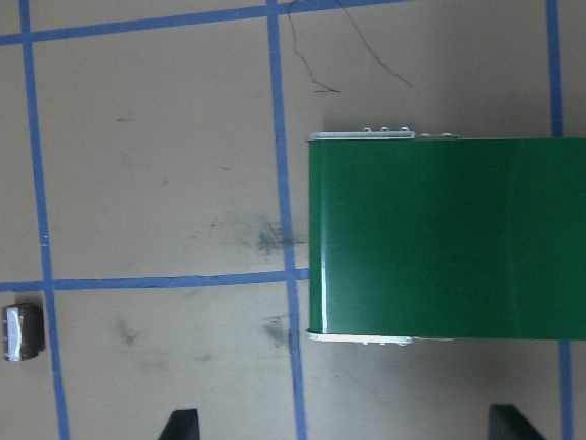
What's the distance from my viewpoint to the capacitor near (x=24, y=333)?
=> About 18 inches.
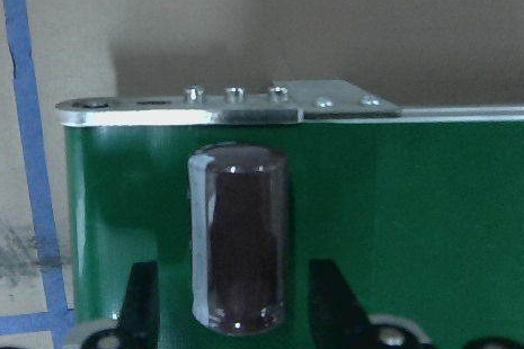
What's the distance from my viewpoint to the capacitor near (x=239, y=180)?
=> About 6 inches.
